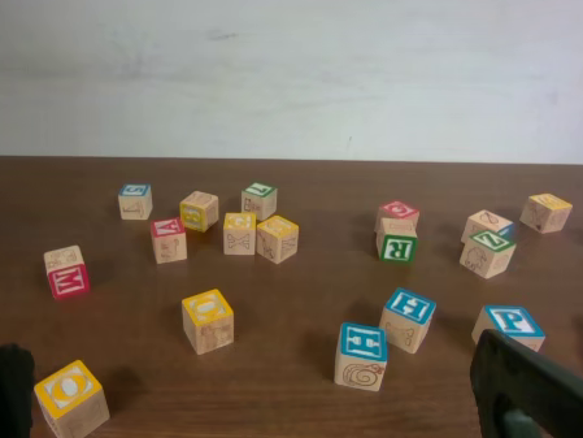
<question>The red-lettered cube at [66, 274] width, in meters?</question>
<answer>Looks like 0.030 m.</answer>
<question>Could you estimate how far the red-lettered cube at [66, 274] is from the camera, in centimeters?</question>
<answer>The depth is 35.4 cm.</answer>
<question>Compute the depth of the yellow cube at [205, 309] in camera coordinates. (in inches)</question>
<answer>Maybe 12.1 in.</answer>
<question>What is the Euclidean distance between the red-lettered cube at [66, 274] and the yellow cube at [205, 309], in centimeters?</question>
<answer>It comes to 13.1 cm.</answer>
